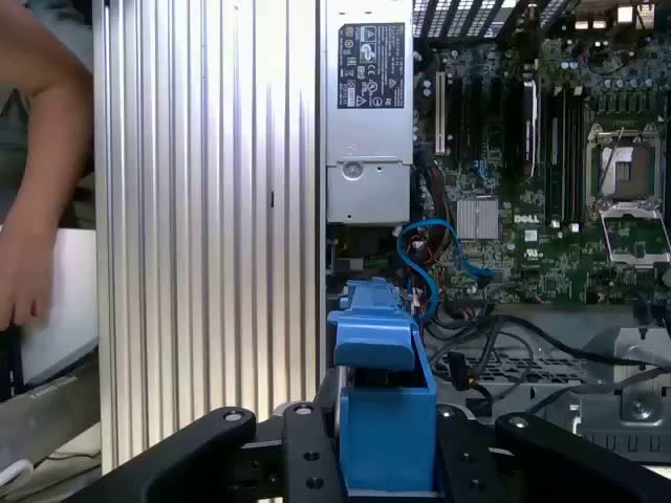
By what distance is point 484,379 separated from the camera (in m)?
0.393

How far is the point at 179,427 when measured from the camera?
1.591 ft

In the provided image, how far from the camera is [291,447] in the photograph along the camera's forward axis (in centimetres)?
9.2

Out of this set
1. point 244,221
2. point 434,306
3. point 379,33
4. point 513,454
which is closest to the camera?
point 513,454

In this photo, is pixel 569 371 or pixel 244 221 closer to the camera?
pixel 569 371

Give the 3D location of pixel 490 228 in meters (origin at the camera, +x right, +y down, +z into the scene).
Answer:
(0.167, -0.030, 0.445)

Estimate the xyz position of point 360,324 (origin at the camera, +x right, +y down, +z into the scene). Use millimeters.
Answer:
(6, 17, 107)

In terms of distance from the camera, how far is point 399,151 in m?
0.308

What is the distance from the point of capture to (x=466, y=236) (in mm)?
447

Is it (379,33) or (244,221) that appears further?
(244,221)

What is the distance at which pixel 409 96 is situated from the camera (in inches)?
12.08

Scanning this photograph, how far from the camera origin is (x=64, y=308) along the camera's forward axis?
563 mm

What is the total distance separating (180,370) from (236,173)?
0.240 meters

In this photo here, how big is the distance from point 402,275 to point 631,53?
335 mm

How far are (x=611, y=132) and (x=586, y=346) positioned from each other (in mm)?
227

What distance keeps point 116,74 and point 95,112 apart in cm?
5.0

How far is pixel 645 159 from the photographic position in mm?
437

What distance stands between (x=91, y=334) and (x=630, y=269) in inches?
26.17

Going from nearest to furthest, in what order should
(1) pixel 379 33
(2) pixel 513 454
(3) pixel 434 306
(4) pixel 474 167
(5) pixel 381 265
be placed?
(2) pixel 513 454 → (1) pixel 379 33 → (3) pixel 434 306 → (5) pixel 381 265 → (4) pixel 474 167

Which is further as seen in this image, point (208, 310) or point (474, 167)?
point (208, 310)

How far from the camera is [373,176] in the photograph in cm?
30.9

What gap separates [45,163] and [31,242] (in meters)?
0.107

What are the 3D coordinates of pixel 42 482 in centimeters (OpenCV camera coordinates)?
(-40.8, 31.5, 57.3)
